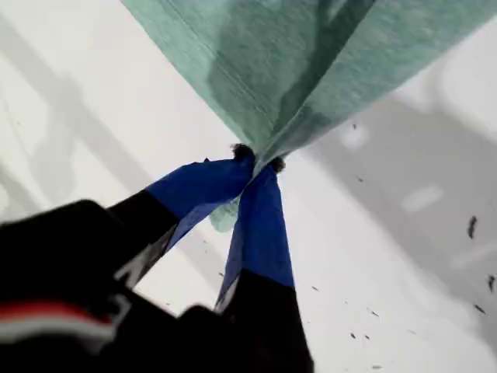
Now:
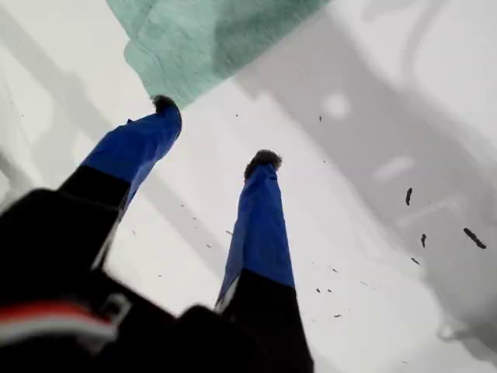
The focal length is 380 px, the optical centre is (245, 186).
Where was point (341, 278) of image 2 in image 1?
[382, 323]
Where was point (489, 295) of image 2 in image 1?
out of view
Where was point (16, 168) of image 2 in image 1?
[15, 180]
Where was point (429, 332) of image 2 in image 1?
out of view
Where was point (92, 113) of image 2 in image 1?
[90, 122]
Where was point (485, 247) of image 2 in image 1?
out of view
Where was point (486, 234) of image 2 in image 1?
out of view
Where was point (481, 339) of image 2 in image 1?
out of view
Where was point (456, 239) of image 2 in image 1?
out of view
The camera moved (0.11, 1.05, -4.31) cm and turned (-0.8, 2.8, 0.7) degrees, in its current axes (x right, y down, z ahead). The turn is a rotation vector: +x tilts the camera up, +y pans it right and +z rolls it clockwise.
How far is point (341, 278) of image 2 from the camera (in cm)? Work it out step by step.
Match in image 1: (382, 323)
Lens distortion: small
Corrected for the turn = (382, 323) rotated by (0.8, -2.8, -0.7) degrees = (362, 313)
Disparity in y = 313 - 278 = 35 px
Pixels from centre = 313 - 186 = 127 px
Depth = (focal length * move down - pixels from centre * move ahead) / disparity = (380 * 1.05 - 127 * (-4.31)) / 35 = (399 - (-547.37)) / 35 = 946.37 / 35 = 27.0 cm
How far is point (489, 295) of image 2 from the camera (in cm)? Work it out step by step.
Match in image 1: out of view, so can't triangulate
Depth: about 22.4 cm
